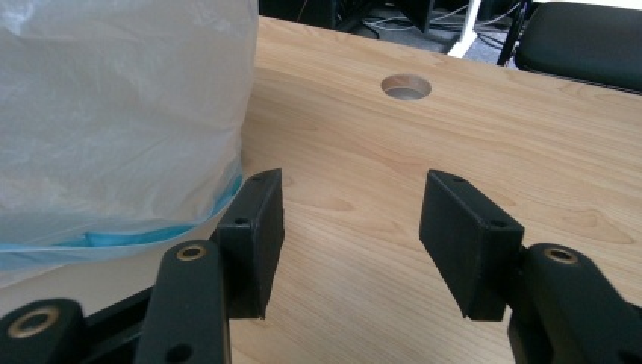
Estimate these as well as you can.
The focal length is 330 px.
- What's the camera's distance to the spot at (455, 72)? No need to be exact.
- Its depth is about 0.35 metres.
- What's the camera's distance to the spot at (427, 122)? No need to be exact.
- Its depth is about 0.29 metres.
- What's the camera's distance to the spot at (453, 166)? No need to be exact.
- Its depth is about 0.25 metres.
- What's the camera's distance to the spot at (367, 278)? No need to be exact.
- Its depth is about 0.19 metres.
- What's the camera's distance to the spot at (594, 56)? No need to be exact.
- Its depth is about 0.68 metres.
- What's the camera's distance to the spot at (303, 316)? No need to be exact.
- Its depth is about 0.18 metres.
